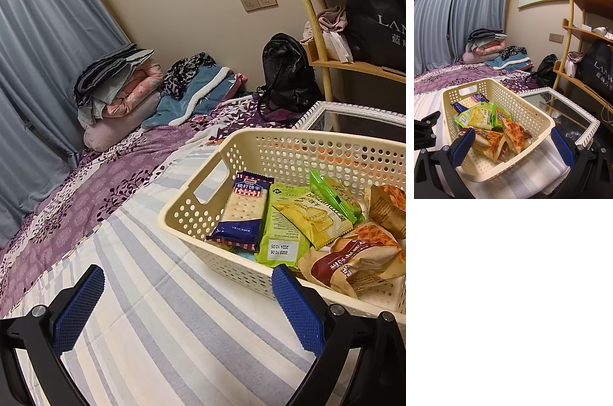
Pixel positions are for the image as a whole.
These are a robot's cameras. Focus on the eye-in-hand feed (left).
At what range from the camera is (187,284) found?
0.266 metres

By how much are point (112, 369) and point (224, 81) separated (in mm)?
1197

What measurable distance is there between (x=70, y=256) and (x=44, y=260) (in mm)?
199

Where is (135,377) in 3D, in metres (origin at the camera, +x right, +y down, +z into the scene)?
(-0.080, 0.219, 0.184)

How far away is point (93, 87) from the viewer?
0.890m

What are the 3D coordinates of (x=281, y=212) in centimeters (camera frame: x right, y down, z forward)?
(8.1, 0.9, 20.5)

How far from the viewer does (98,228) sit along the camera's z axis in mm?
619

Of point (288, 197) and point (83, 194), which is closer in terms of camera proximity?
point (288, 197)

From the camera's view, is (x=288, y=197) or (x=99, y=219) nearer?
(x=288, y=197)

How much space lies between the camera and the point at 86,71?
0.846m

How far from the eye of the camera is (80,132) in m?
1.259

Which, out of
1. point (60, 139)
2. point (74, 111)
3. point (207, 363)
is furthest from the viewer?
point (74, 111)

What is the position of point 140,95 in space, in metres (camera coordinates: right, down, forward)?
(-0.354, -0.638, 1.075)

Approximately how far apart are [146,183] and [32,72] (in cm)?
122.4

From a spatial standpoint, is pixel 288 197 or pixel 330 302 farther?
pixel 288 197

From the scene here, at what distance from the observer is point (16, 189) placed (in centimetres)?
98.5

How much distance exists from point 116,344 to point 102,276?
216mm

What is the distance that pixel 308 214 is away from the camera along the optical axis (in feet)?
0.595

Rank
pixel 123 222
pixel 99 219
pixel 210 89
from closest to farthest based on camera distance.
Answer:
pixel 123 222 < pixel 99 219 < pixel 210 89

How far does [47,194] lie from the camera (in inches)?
43.76

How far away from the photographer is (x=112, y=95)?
979mm

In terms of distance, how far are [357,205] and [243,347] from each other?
199 mm

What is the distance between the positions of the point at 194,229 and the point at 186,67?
106.2cm
